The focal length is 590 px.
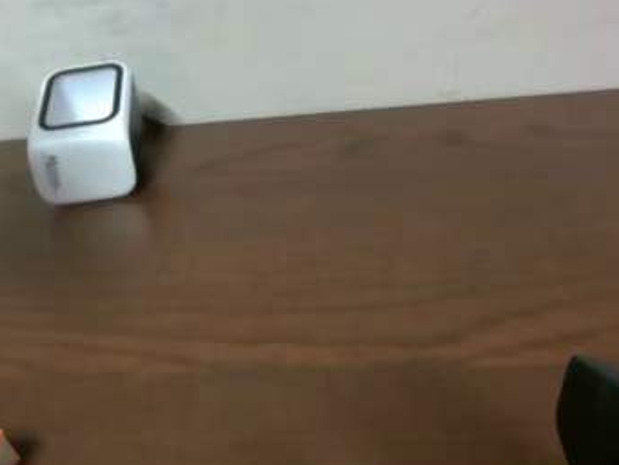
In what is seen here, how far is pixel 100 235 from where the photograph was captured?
1.441 ft

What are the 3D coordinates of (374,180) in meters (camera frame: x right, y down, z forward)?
(0.050, -0.041, 0.467)

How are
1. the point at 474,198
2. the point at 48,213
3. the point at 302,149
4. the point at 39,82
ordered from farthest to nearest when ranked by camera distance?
the point at 39,82 > the point at 302,149 > the point at 48,213 > the point at 474,198

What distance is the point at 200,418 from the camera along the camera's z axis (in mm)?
295

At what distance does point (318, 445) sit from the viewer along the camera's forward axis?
0.279 m

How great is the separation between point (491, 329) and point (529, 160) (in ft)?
0.629

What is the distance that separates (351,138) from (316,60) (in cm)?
9.0

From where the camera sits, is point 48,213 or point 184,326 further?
point 48,213

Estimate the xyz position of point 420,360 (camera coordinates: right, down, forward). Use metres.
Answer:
(0.056, 0.066, 0.316)

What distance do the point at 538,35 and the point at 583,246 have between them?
24.6 centimetres

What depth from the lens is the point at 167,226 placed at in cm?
44.0

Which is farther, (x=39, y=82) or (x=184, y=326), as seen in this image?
(x=39, y=82)

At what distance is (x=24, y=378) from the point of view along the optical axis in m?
0.326

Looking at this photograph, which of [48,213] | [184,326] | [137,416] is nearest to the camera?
[137,416]

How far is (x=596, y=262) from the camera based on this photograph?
1.200 feet

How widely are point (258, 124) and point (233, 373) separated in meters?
0.317

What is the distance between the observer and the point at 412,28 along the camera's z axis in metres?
0.538

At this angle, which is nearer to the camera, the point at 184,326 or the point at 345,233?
the point at 184,326

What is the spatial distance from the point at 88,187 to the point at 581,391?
0.441 meters

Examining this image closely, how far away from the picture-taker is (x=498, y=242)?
39.0 cm

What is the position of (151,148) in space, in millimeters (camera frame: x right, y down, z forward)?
(-153, -82, 555)

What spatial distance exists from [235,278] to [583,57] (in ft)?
1.267

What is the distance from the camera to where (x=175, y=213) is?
454mm
